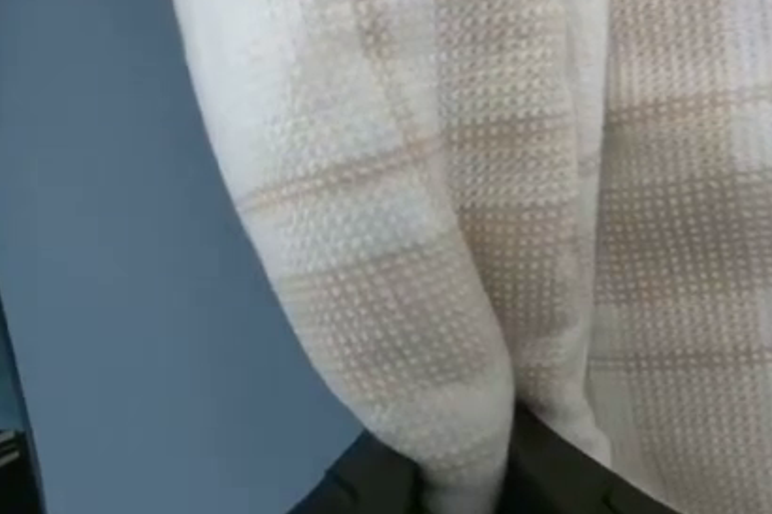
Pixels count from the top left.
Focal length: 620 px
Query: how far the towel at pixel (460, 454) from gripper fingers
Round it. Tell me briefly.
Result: The gap is 3 centimeters.
